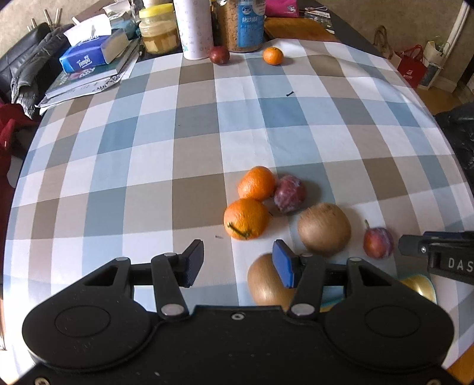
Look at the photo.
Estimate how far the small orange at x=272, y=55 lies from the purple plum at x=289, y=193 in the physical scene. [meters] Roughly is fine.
0.28 meters
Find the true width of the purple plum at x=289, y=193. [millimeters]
32 millimeters
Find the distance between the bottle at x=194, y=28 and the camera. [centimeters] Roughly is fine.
31 centimeters
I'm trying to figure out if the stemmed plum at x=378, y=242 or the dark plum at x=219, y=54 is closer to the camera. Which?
the stemmed plum
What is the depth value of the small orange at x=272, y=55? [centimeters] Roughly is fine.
34 centimeters
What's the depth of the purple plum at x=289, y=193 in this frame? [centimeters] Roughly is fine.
22 centimeters
